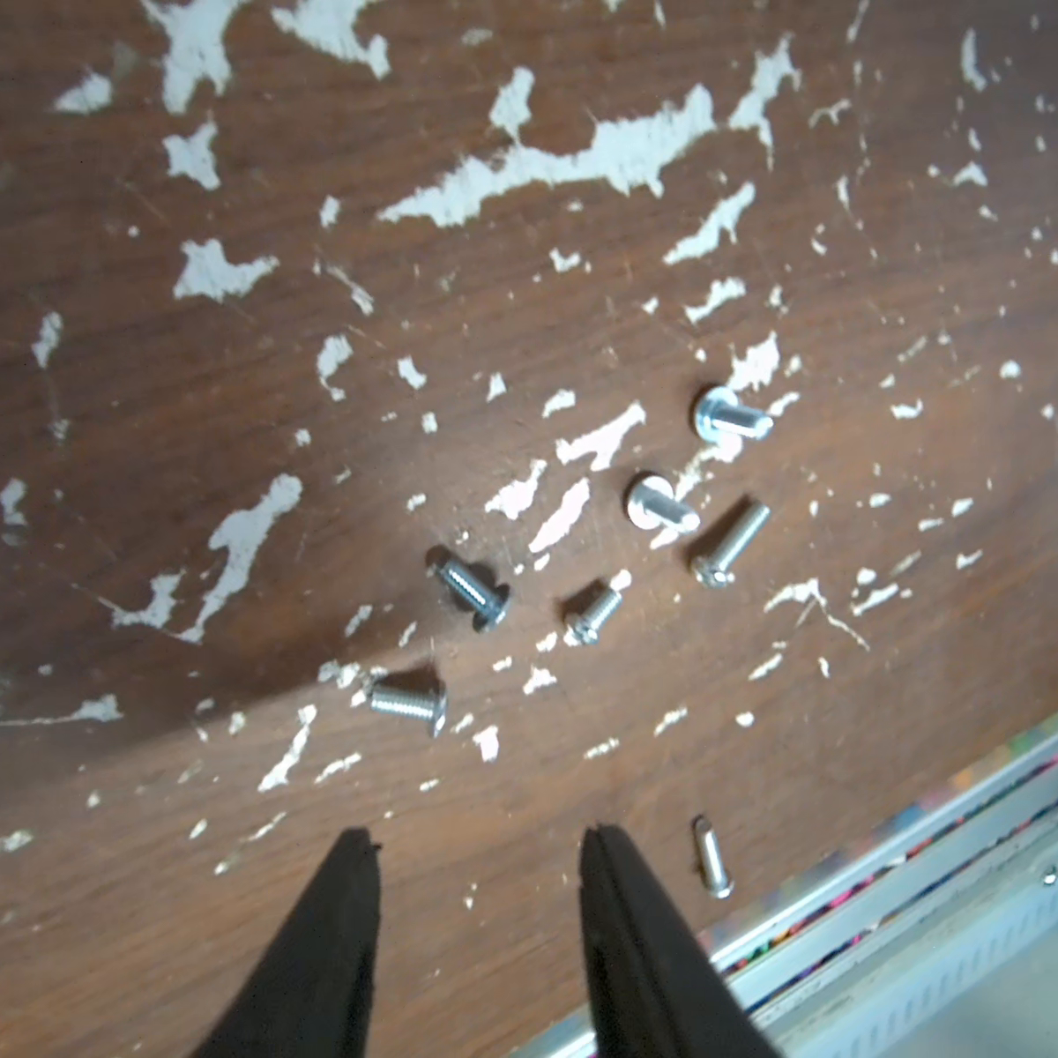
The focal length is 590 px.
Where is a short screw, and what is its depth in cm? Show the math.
Pixel: (726, 416)
Edges: (697, 401), (755, 440)
Size in the image = √((755 - 697)² + (440 - 401)²) = 70 px
Actual size ≈ 1.5 cm
Distance from the camera = focal length × actual size / size in the image = 590 × 1.5 / 70 = 12.6 cm
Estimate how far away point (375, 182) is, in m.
0.098
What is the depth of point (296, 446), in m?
0.106
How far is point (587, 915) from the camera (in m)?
0.094
